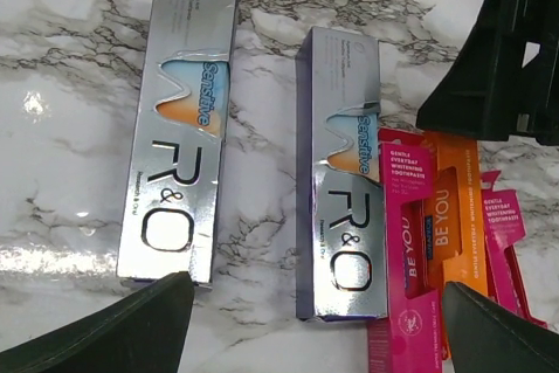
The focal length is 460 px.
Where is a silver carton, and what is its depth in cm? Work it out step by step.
Position in the image: (183, 109)
Endpoints: (136, 122), (224, 131)
Span in the image = √((224 − 136)² + (131 − 122)²) = 88 px
True span ≈ 4.7 cm
Depth = focal length × true span ÷ span in the image = 460 × 4.7 ÷ 88 = 24.6 cm
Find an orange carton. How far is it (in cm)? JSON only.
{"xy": [453, 213], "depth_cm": 30.9}
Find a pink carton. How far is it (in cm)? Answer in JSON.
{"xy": [404, 339], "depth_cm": 27.4}
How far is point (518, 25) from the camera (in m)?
0.221
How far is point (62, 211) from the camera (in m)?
0.260
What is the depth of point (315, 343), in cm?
29.4
